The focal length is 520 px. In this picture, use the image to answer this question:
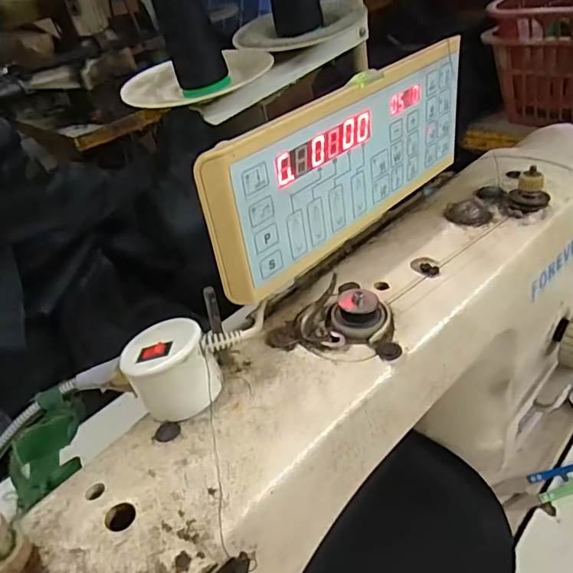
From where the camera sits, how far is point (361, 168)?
12.14 inches

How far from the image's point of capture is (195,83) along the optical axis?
0.422 metres

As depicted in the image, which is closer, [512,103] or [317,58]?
[317,58]

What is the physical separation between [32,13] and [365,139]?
1.382 metres

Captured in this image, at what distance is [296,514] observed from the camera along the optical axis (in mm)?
219

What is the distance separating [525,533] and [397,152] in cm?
29.8

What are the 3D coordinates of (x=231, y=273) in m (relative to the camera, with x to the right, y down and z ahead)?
(-0.028, -0.006, 0.268)

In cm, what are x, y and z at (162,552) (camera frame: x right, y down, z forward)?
(-4.4, 9.4, 18.5)

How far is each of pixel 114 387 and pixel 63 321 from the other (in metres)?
0.564

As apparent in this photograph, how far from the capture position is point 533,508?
0.410 m

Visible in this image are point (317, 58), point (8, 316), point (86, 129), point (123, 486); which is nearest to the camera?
point (123, 486)

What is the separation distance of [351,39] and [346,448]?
1.522 feet

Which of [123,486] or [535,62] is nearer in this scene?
[123,486]

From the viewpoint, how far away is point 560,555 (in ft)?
1.238

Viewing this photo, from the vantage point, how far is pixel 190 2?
0.389 metres

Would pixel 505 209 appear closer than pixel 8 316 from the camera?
Yes

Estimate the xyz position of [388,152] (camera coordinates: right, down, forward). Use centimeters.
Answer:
(6.2, -8.3, 32.3)

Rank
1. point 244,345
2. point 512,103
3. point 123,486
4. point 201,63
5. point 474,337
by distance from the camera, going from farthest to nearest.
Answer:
point 512,103 → point 201,63 → point 474,337 → point 244,345 → point 123,486

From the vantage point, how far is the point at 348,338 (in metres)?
0.259

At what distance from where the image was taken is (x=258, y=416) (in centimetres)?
22.8

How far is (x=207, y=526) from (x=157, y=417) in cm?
5.8

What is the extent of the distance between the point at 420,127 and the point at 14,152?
2.146ft

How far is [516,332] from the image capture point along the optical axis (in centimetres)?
34.0
